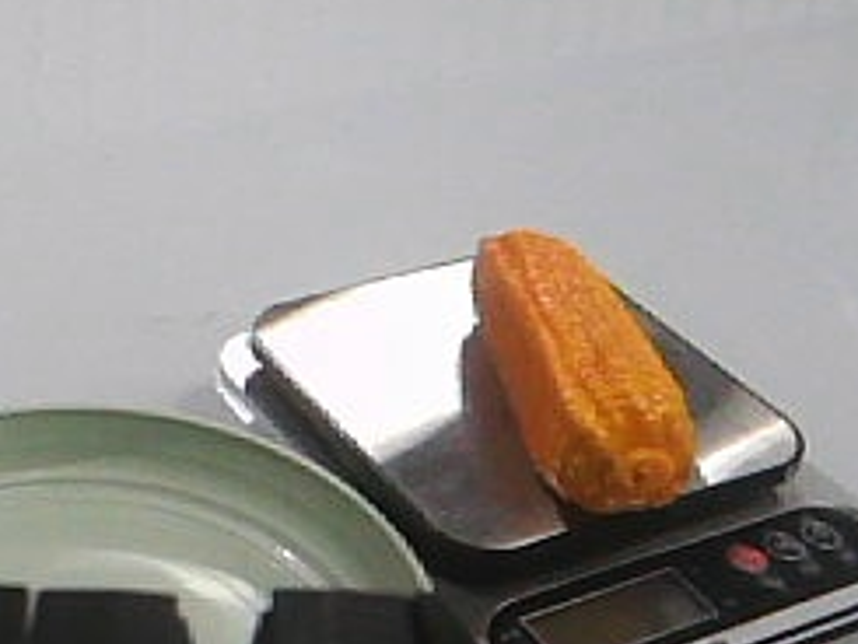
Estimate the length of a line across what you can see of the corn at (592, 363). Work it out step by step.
Physical size ≈ 4.6 cm
Endpoints: (509, 399), (651, 339)
Apparent size = √((651 − 509)² + (399 − 339)²) = 154 px
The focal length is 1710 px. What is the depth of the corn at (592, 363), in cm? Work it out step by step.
Distance from the camera = focal length × physical size ÷ apparent size = 1710 × 4.6 ÷ 154 = 51.1 cm
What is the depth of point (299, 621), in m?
0.112
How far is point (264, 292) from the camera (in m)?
0.664
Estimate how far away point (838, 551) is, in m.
0.510
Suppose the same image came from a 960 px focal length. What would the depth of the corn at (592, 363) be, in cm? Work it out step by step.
Distance from the camera = focal length × physical size ÷ apparent size = 960 × 4.6 ÷ 154 = 28.7 cm
